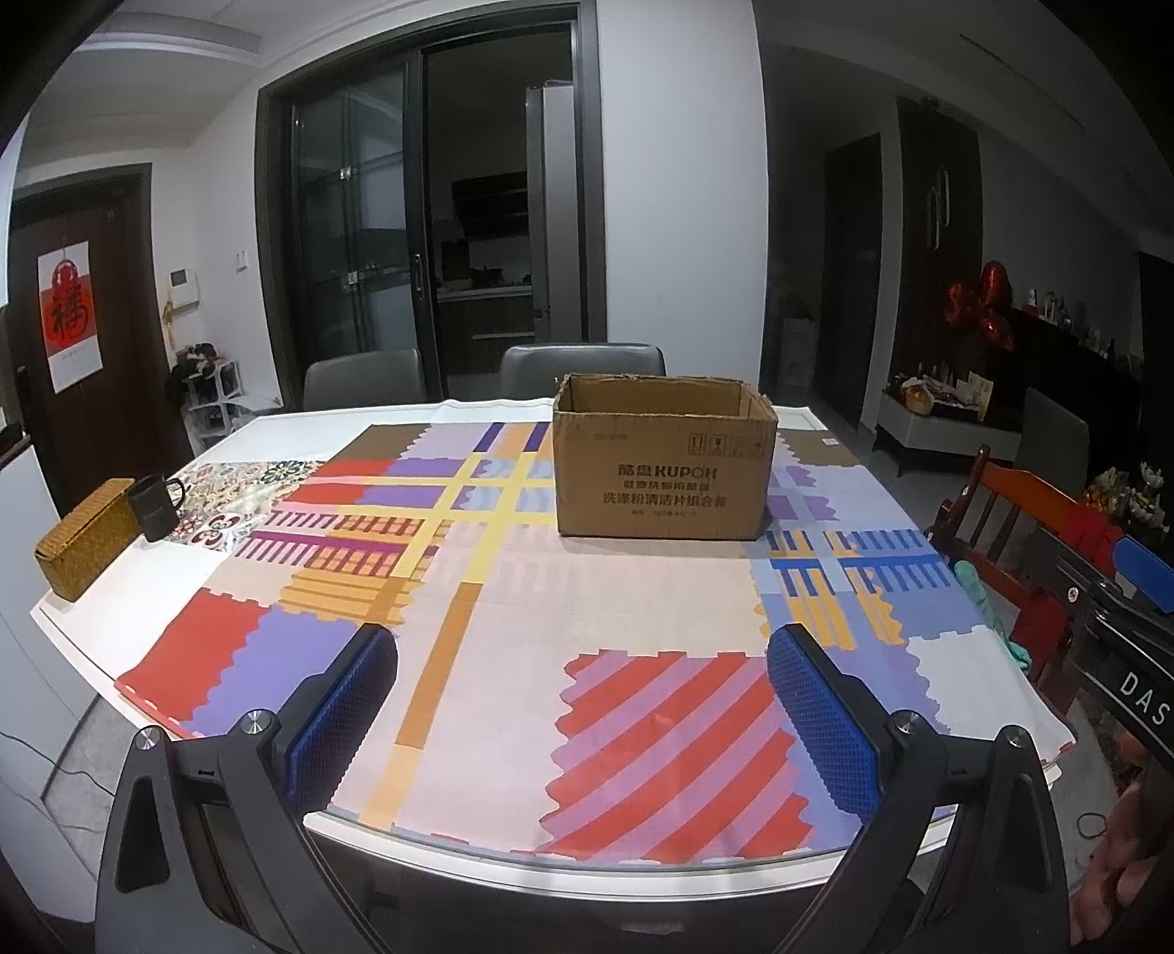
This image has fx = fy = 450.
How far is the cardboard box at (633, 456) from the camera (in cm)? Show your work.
Real span ≈ 22.7 cm
Opposite edges: (553, 454), (771, 460)
Apparent span = √((771 - 553)² + (460 - 454)²) = 218 px
Depth = focal length · real span / apparent span = 450 · 22.7 / 218 = 46.9 cm
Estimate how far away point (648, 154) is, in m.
1.218
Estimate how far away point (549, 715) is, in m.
0.316
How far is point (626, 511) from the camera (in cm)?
49.0
